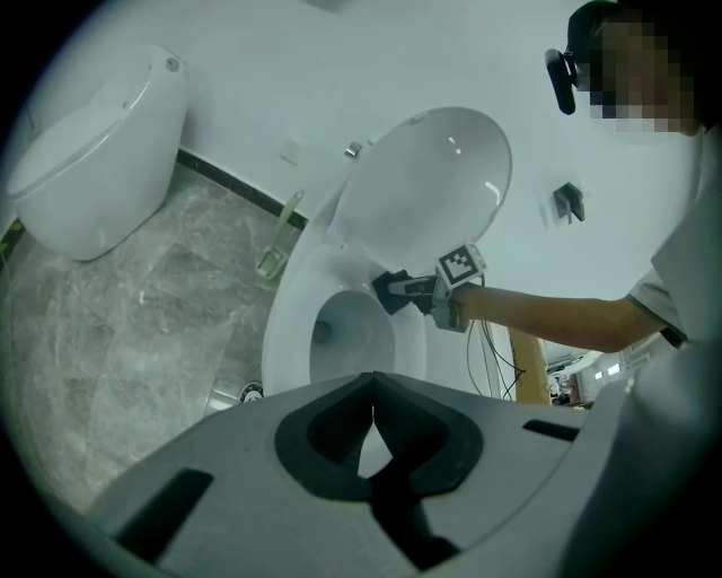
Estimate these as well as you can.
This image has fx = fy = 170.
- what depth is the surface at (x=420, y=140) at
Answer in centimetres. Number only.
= 25.1
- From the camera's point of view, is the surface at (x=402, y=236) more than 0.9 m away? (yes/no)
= no
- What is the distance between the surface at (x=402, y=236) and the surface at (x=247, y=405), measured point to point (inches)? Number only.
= 16.7
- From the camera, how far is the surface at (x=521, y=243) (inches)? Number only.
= 27.3
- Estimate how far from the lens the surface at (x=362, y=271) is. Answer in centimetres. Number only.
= 38.8
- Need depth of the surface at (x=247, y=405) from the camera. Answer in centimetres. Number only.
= 6.0
